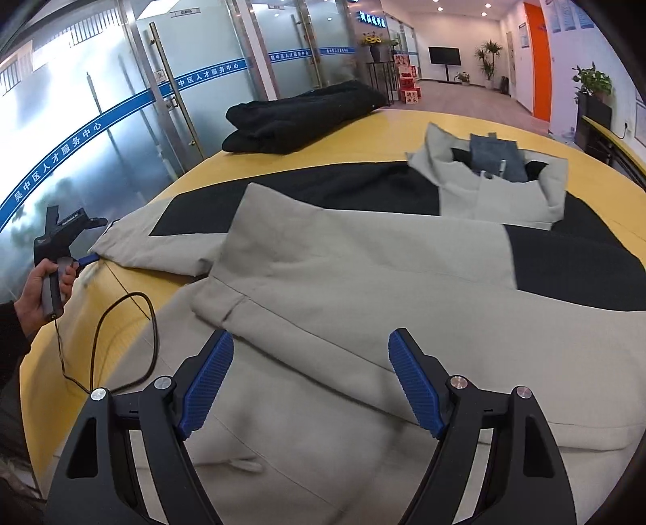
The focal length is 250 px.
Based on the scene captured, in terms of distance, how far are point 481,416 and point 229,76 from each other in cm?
222.2

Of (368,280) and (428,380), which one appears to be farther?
(368,280)

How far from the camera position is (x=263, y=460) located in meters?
0.115

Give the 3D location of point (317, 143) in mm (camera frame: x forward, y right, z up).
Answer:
(480, 18, 271)

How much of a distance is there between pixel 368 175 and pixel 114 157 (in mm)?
1598

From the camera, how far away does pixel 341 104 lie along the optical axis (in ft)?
1.708

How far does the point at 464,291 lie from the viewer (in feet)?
0.513

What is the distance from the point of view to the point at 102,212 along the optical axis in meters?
1.116

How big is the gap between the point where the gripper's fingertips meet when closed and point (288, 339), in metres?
0.045

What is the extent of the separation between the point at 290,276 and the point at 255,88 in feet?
7.286

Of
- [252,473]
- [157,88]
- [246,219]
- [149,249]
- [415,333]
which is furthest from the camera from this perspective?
[157,88]

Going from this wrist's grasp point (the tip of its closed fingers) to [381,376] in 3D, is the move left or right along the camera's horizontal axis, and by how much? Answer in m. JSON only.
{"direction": "right", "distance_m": 0.042}

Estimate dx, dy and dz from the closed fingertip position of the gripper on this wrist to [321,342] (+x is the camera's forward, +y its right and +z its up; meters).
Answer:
(0.033, 0.007, -0.012)

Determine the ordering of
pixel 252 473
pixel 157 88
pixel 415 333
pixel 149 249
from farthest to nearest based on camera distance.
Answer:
1. pixel 157 88
2. pixel 149 249
3. pixel 415 333
4. pixel 252 473

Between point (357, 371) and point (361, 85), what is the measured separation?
29.38 inches

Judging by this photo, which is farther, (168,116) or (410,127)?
(168,116)

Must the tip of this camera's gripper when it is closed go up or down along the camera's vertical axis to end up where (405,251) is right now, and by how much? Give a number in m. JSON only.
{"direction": "up", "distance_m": 0.053}

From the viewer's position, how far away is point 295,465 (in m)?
0.109

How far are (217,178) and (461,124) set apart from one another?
0.595m

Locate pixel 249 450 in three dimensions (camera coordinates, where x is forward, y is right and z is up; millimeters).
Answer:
(120, -37, -111)

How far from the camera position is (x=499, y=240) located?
17.6 cm

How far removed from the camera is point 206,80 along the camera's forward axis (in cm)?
131.9

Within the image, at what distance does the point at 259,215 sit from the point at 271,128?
0.338 meters

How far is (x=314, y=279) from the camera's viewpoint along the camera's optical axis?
0.202 m

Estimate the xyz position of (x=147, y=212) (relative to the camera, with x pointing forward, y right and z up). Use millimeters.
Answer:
(461, -363, 132)

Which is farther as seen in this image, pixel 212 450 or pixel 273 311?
pixel 273 311

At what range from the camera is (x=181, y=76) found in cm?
114.4
